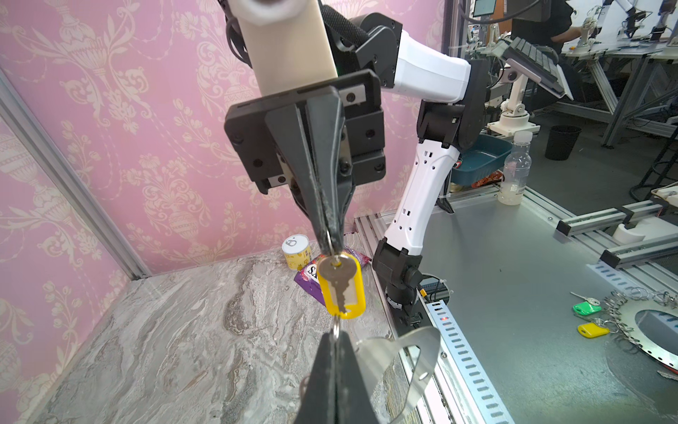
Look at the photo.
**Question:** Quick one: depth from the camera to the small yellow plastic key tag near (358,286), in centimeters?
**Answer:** 10.8

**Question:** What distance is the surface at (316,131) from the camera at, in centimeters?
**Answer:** 12.5

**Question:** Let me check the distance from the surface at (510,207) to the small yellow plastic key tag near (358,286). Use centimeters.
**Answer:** 81.3

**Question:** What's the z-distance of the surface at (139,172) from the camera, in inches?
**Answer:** 25.2

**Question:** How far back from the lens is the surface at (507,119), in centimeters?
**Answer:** 107.8

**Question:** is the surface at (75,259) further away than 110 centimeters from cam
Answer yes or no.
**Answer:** No

